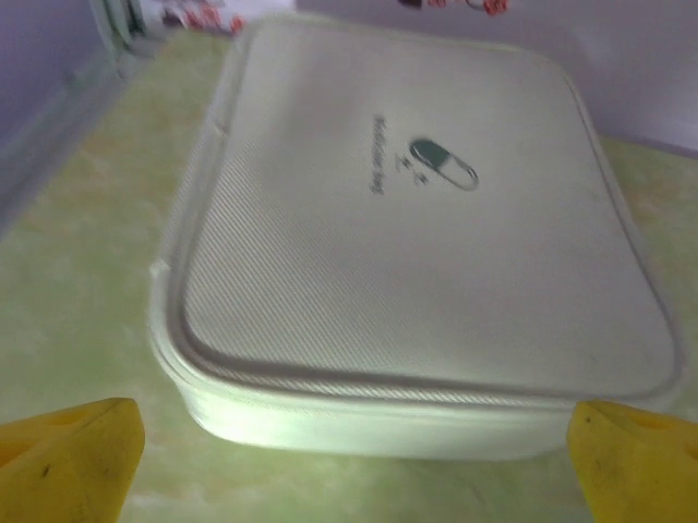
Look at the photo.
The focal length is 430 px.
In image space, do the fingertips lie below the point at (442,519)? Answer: no
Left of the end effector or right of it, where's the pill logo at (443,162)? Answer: right
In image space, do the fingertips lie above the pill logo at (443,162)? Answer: no
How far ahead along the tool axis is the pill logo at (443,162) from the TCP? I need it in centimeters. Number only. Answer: 15.4
